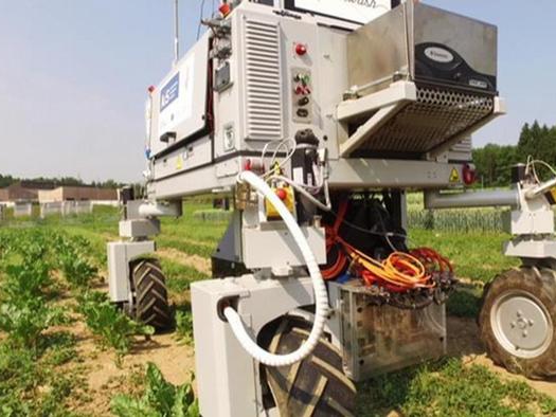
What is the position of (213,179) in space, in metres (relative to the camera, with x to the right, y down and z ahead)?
(-0.50, -0.23, 3.40)

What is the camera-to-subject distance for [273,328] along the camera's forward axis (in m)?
2.37

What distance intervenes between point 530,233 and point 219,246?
11.1ft

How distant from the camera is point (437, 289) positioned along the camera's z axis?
11.0 ft

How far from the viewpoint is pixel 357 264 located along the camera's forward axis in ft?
11.5

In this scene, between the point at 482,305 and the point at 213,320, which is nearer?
the point at 213,320

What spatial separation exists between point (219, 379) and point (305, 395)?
0.43 m

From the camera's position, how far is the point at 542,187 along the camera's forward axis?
3.41 meters

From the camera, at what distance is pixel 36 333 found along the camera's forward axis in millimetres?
5183

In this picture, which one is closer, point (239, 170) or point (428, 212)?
point (239, 170)

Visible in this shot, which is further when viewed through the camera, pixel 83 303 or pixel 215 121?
pixel 83 303

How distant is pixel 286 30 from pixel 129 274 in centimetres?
382

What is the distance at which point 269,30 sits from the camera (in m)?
2.96

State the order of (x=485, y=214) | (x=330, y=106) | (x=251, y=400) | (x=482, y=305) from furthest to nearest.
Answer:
(x=485, y=214)
(x=482, y=305)
(x=330, y=106)
(x=251, y=400)

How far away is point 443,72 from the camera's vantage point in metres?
2.85

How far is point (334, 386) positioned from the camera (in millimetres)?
2192

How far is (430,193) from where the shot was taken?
4.20 metres

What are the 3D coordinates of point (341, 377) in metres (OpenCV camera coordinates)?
(0.33, 0.87, 2.22)

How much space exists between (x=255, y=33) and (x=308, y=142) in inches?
34.9

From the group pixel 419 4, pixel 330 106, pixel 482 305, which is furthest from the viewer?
pixel 482 305

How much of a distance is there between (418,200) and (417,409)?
54.0 feet

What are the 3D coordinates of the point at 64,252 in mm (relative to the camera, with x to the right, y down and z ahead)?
(-5852, 1204, 12071)

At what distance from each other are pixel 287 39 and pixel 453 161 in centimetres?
191
